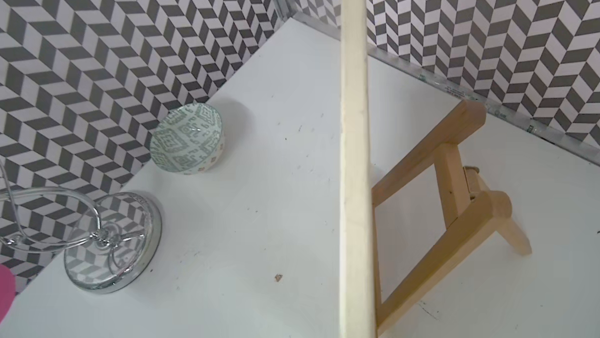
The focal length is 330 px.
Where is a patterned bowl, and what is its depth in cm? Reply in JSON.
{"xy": [187, 143], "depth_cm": 54.6}
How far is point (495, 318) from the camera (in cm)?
39.7
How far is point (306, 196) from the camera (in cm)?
50.4
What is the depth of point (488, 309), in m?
0.402
